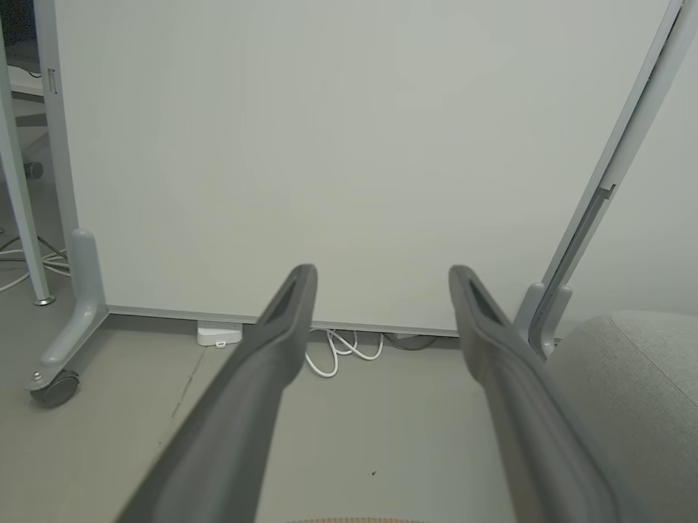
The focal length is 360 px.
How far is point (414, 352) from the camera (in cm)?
91.0
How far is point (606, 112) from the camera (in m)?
0.687
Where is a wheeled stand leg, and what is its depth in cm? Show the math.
Location: (51, 383)
Edge pixels: (49, 406), (96, 249)
Size in the image = sqrt((96 - 49)**2 + (406 - 249)**2) = 164 px
Actual size ~ 28.1 cm
Depth = focal length * actual size / size in the image = 360 * 28.1 / 164 = 61.7 cm
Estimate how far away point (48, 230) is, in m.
1.031
